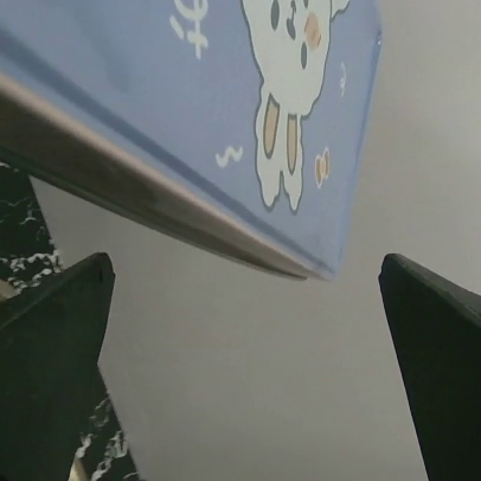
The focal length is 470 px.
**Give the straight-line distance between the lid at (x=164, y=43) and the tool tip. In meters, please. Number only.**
0.098

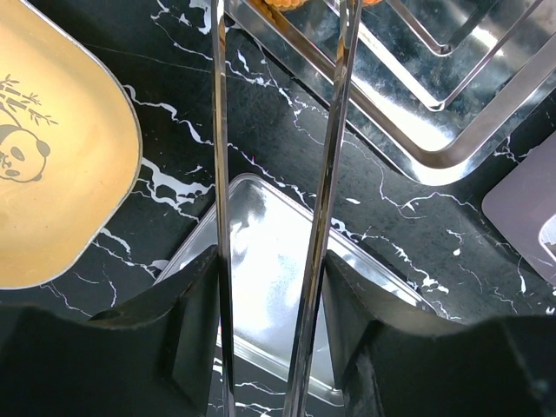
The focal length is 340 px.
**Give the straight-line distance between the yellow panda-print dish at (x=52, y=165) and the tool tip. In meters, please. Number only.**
0.147

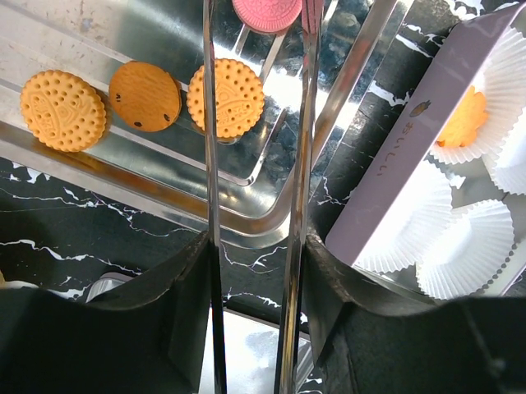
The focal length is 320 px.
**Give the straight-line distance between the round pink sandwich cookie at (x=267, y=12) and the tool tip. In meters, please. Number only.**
0.138

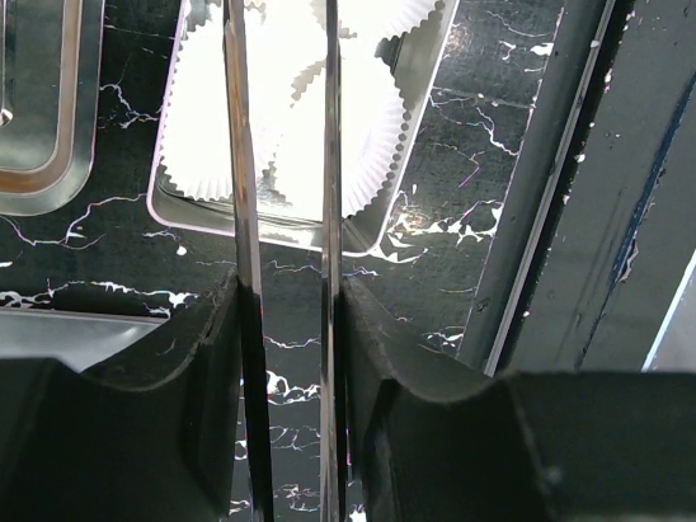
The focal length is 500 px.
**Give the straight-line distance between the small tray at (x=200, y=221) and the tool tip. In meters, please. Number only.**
0.097

